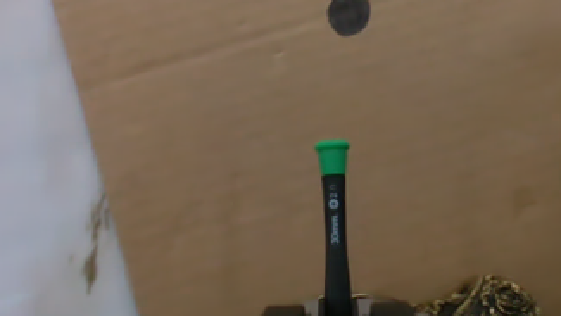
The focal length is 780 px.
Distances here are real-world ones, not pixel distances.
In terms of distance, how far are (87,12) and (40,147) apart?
0.067 m

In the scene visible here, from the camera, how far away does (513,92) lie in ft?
1.218

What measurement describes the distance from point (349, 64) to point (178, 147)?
0.296 ft

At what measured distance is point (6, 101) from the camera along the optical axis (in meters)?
0.382

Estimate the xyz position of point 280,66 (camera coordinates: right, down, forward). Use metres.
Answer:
(0.000, -0.044, 0.374)

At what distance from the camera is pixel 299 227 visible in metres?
0.370

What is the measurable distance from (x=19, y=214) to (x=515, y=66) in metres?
0.246

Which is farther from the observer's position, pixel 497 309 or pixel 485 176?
pixel 485 176

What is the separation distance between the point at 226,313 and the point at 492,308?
0.396 feet

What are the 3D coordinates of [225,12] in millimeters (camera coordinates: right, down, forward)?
(-27, -70, 376)

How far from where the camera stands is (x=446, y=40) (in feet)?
1.224

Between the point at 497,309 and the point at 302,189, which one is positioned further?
the point at 302,189

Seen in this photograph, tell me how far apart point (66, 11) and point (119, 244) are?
113 millimetres

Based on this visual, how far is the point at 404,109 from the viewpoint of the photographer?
37.2 centimetres

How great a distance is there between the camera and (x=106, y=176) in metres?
0.375

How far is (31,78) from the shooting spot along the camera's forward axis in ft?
1.252

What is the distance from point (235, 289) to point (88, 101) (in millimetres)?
112

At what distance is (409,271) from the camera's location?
36.7 centimetres

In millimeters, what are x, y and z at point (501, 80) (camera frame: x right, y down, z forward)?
(108, -38, 372)

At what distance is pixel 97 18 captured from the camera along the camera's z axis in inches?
14.88
